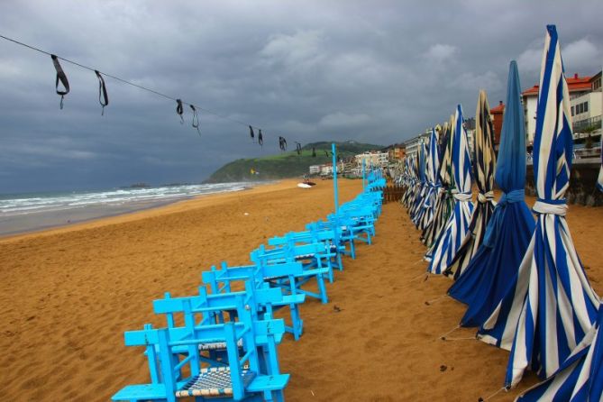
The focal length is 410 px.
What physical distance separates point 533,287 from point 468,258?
6.35 ft

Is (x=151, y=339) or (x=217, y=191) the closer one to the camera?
(x=151, y=339)

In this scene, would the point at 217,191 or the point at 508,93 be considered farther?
the point at 217,191

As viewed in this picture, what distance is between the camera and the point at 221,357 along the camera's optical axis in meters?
3.39

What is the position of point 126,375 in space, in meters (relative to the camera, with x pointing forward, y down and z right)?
(4.02, 1.69, -1.69)

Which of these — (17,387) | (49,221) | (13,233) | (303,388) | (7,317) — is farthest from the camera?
(49,221)

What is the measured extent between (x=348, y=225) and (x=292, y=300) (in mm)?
4190

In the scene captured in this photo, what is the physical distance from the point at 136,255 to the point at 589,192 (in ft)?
39.5

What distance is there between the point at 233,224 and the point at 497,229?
11601 millimetres

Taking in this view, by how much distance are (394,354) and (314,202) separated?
1889 cm

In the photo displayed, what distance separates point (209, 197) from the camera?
39.6m

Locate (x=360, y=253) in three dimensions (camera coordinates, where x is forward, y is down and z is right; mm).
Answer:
(8133, 1034, 1166)

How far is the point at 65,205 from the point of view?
132 ft

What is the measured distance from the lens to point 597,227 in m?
8.20

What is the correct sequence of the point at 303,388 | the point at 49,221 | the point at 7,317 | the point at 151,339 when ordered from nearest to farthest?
1. the point at 151,339
2. the point at 303,388
3. the point at 7,317
4. the point at 49,221

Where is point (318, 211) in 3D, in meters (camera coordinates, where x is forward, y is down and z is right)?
(17.39, 0.43, 0.72)

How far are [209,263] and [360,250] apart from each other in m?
3.15

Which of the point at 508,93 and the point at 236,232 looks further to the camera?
the point at 236,232

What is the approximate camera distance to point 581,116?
38.3 meters

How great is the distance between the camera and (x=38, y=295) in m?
7.62

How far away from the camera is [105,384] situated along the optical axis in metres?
3.90

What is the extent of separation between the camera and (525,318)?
9.84 feet

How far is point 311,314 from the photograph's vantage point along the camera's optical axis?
16.7 feet
